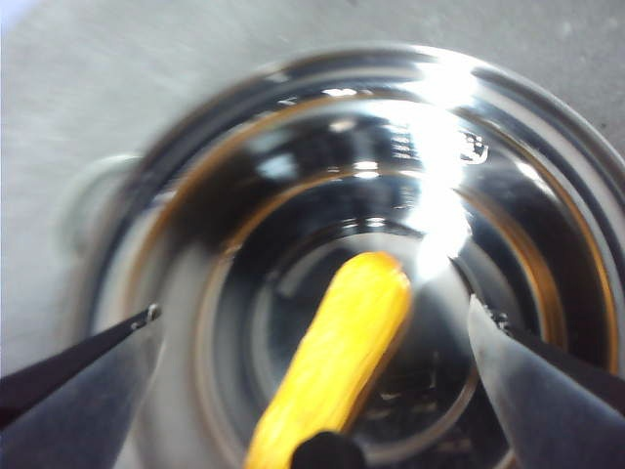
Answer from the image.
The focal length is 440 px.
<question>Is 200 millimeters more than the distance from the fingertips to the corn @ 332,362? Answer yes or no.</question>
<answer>Yes</answer>
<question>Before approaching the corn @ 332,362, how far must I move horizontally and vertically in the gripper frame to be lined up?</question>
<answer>6 millimeters right, 56 millimeters down</answer>
